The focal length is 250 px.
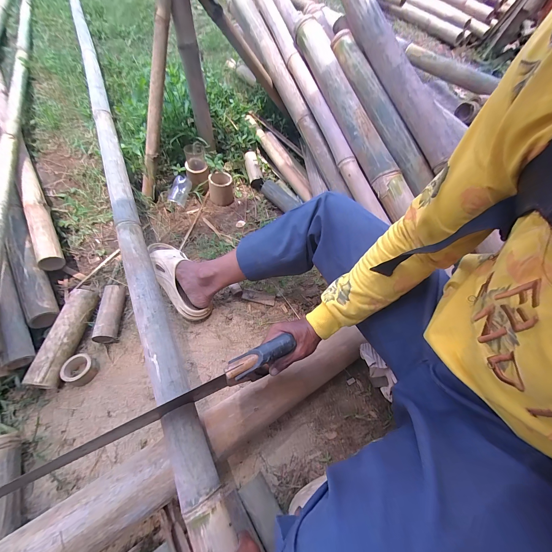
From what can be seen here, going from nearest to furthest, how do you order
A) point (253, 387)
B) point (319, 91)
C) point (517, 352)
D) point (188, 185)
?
point (517, 352)
point (253, 387)
point (319, 91)
point (188, 185)

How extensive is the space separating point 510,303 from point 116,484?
55.4 centimetres

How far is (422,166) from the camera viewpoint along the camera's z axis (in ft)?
2.180

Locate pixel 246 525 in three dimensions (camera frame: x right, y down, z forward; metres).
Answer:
(-0.050, 0.433, 0.429)

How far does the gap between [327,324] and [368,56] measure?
77.4 cm

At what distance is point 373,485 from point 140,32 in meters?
2.190

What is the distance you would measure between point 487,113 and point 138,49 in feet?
6.038

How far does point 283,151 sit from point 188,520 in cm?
106.6

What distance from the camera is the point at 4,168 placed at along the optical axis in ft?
2.410

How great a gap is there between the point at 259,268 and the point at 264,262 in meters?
0.026

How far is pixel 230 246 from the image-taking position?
0.821 m

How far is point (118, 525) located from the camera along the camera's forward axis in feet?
1.182

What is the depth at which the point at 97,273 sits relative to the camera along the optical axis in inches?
29.59

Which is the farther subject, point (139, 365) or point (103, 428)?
point (139, 365)

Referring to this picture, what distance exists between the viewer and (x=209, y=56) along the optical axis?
1.288 metres

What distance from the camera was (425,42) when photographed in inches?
58.19

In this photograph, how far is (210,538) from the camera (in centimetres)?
32.1

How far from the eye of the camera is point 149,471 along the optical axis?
0.393m

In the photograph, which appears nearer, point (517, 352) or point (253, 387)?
point (517, 352)

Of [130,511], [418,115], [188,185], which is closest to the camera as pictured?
[130,511]

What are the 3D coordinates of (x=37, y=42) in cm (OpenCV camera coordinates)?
(-123.3, -120.7, 128.1)

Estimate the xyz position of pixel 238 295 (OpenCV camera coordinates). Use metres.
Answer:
(-0.109, 0.057, 0.732)

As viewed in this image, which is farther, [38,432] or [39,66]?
[39,66]
